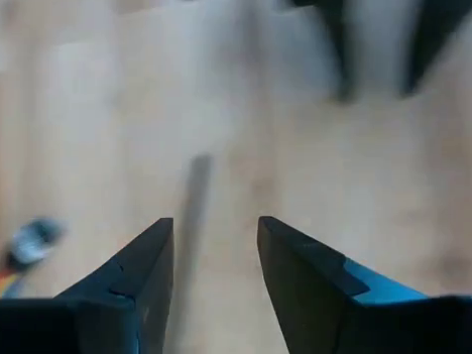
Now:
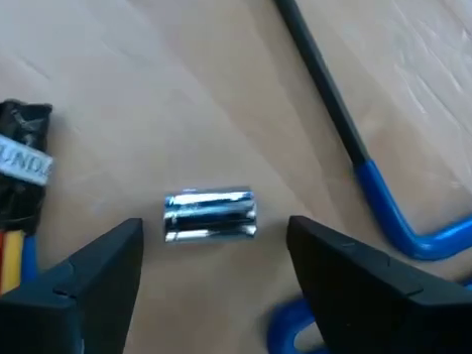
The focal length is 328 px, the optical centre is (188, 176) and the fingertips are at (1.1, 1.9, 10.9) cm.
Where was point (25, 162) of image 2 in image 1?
[39, 247]
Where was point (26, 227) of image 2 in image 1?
[20, 273]
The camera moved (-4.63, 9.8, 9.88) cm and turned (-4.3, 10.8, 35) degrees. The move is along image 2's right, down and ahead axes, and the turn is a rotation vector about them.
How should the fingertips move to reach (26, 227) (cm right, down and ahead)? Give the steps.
Same point in image 1: (20, 273)
Lens distortion: small
With the camera's turn undone = (20, 273) rotated by (4.3, -10.8, -35) degrees = (33, 359)
Shift in y = 359 - 227 = 132 px
Pixels from centre = 359 - 176 = 183 px
Depth = (focal length × move down - pixels from centre × move ahead) / shift = (328 × 9.8 - 183 × 9.88) / 132 = (3214.4 - 1808.04) / 132 = 1406.36 / 132 = 10.7 cm
Right of the camera = (x - centre x) × depth / focal length = (26 - 188) × 10.7 / 328 = -5.3 cm
Down from the camera = (y - centre y) × depth / focal length = (227 - 176) × 10.7 / 328 = 1.7 cm
From the fingertips = (right, down, depth) - fingertips = (-5.3, 1.7, 10.7) - (1.1, 1.9, 10.9) = (-6.4, -0.2, -0.2) cm
If I closed now, would that point be between the fingertips? no
